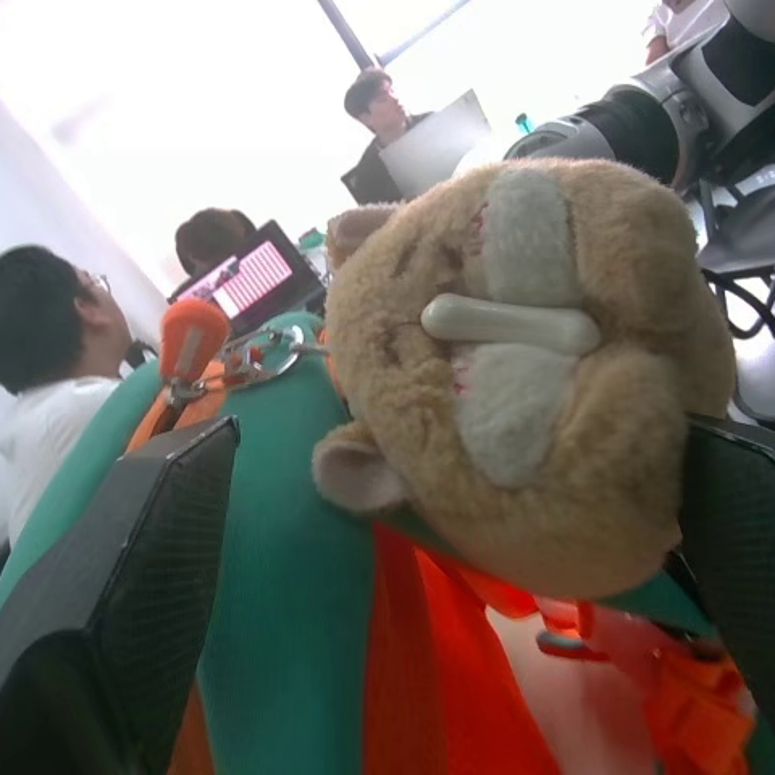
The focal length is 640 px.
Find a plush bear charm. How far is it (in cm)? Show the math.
Location: (528, 338)
Edges: (512, 582), (542, 160)
Size in the image = √((542 - 512)² + (582 - 160)²) = 423 px
Actual size ≈ 7.0 cm
Distance = focal length · actual size / size in the image = 640 · 7.0 / 423 = 10.6 cm
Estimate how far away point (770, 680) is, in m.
0.074
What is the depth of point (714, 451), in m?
0.081
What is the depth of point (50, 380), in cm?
93.1
